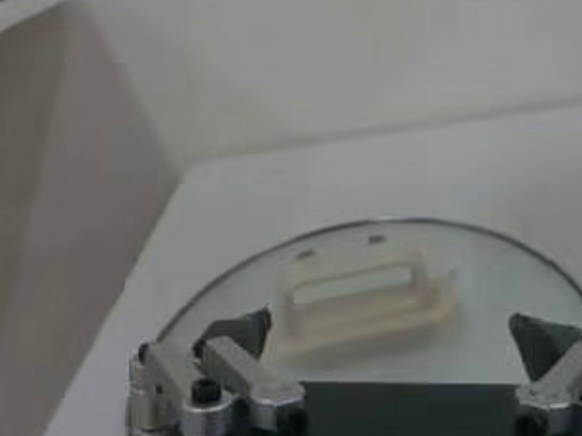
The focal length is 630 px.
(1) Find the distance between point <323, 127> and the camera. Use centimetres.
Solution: around 66.2 centimetres
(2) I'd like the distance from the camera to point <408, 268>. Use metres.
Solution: around 0.350 metres
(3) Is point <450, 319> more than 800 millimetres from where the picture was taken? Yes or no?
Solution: no
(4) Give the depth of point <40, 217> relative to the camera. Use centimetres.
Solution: around 76.2 centimetres
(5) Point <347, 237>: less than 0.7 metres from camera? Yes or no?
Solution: yes
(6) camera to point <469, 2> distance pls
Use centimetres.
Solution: around 57.8 centimetres
